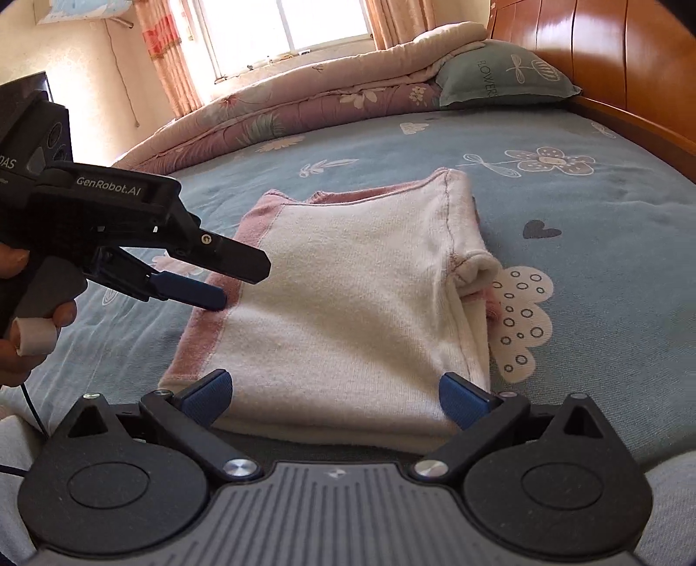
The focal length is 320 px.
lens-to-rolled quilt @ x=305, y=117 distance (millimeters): 900
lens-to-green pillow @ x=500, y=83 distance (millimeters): 642
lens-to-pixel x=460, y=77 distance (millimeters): 678
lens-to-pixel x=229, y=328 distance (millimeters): 205
